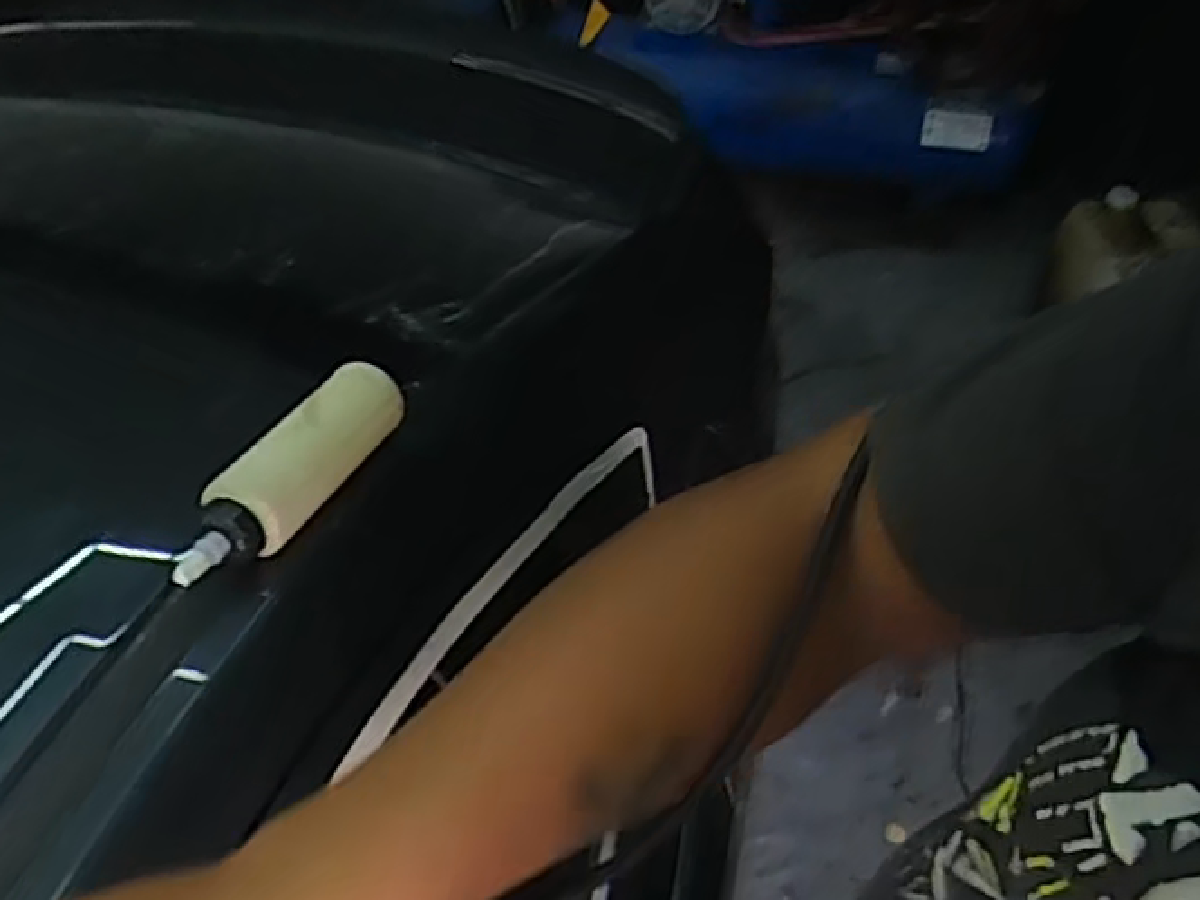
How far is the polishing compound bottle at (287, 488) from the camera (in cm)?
62.5
